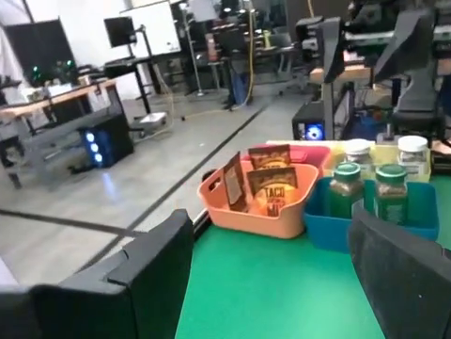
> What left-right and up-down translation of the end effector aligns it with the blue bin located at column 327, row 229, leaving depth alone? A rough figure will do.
Right by 12 centimeters, down by 19 centimeters
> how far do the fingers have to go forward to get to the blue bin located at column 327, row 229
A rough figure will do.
~32 centimeters
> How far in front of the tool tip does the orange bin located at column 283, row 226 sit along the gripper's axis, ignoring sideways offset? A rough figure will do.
~36 centimeters
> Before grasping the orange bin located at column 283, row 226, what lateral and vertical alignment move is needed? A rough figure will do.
Right by 6 centimeters, down by 21 centimeters
